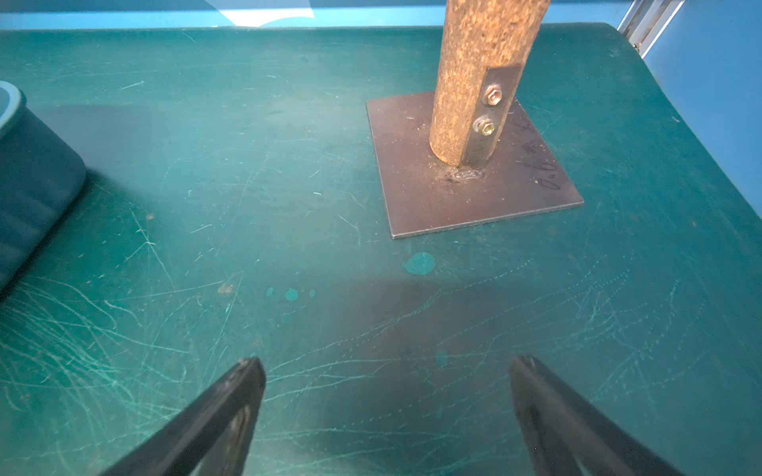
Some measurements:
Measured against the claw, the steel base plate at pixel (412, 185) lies right.
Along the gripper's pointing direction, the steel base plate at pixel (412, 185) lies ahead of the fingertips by six inches.
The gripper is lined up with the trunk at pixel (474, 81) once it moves two inches to the right and four inches up.
